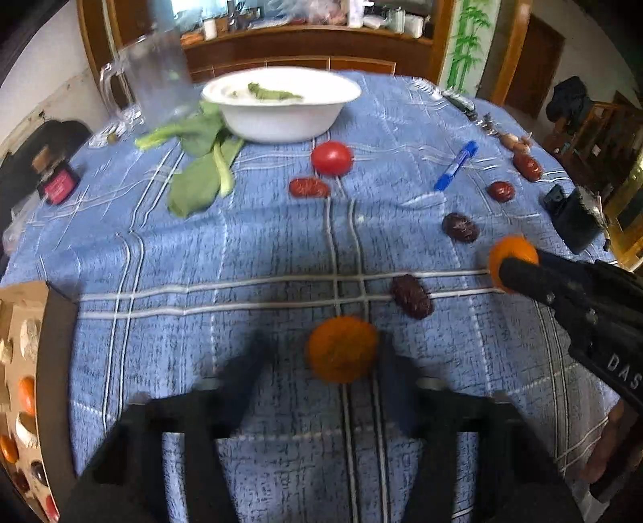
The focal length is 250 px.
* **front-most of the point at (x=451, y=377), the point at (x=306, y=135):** the point at (x=451, y=377)
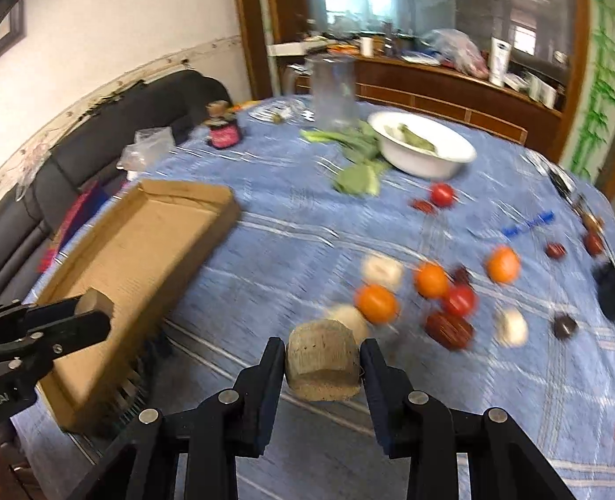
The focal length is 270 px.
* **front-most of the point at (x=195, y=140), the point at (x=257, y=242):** the point at (x=257, y=242)
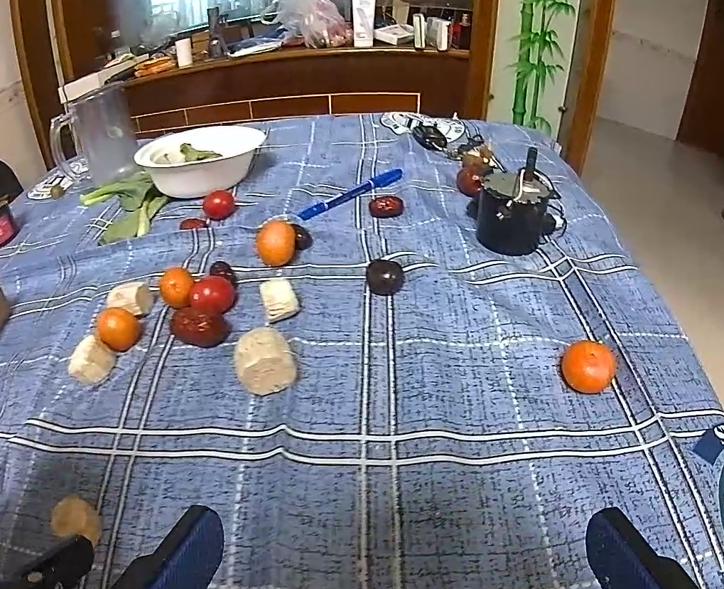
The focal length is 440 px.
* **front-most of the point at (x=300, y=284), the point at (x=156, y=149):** the point at (x=300, y=284)
